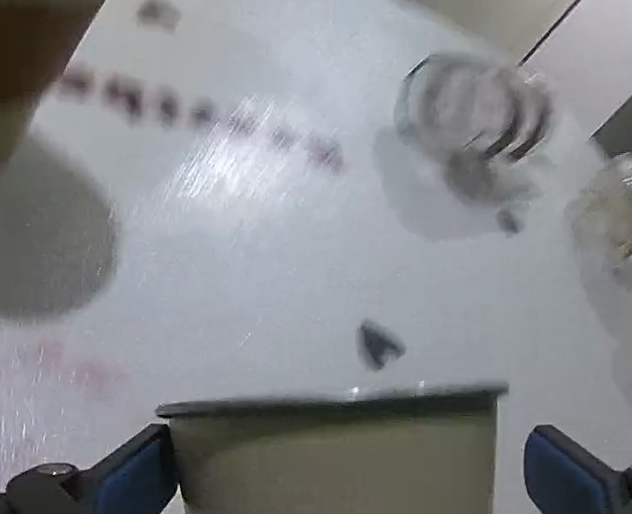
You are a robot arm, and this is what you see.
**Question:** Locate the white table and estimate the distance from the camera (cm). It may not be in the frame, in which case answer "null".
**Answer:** (215,277), 25.6 centimeters

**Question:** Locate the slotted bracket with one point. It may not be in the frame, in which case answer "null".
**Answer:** null

